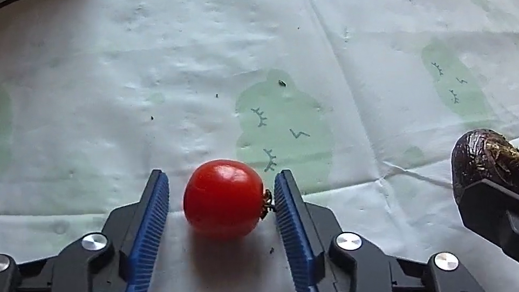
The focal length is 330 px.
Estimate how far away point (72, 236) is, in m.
0.112
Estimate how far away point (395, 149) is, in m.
0.140
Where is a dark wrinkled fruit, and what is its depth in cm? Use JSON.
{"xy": [484, 153], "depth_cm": 9.0}
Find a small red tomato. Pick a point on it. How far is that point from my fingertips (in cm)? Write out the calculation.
Where the fingertips would meet: at (218, 183), depth ≈ 13.1 cm
Small red tomato: at (223, 197), depth ≈ 10.4 cm
Forward = object depth - fingertip depth = 10.4 - 13.1 = -2.7 cm
Right of the fingertips ≈ 0.2 cm
Down from the fingertips ≈ -0.2 cm
Distance = sqrt(forward^2 + right^2 + down^2) = sqrt((-2.7)^2 + 0.2^2 + (-0.2)^2) = 2.7 cm
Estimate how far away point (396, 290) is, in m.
0.063
